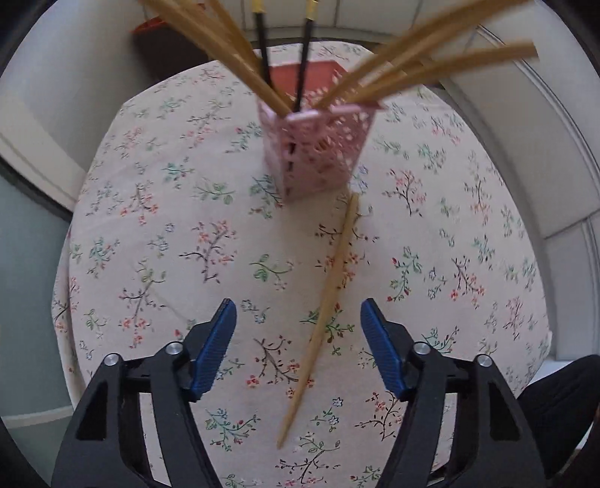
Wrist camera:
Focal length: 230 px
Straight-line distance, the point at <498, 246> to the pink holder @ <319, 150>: 25.0 centimeters.
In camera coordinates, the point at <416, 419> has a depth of 4.3 centimeters.
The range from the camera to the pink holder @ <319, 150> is 15.4 centimeters.
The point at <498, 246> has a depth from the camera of 20.9 centimeters.
